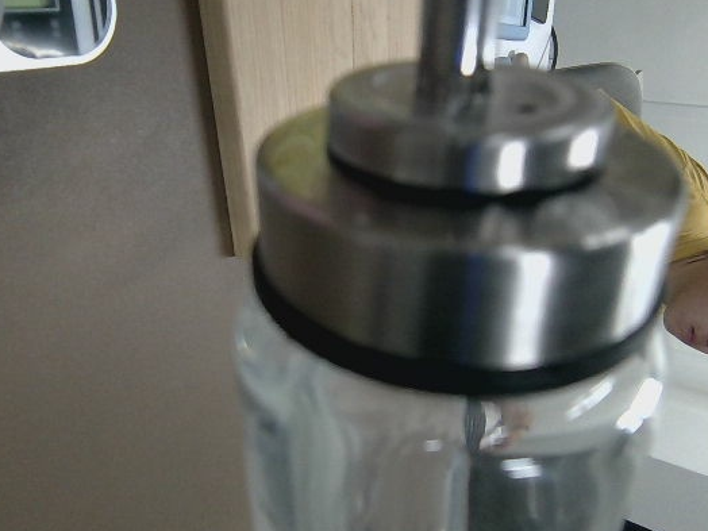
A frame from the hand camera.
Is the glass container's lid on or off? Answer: The metal lid is on the container.
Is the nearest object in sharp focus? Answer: No, it looks blurry.
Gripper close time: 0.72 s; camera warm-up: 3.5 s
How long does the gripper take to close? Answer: 0.72 s
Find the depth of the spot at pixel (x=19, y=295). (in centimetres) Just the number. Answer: 24.6
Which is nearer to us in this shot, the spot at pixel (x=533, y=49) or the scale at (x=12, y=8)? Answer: scale at (x=12, y=8)
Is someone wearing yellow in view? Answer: Yes, at the right edge.
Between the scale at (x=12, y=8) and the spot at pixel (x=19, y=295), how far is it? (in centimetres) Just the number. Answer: 10.7
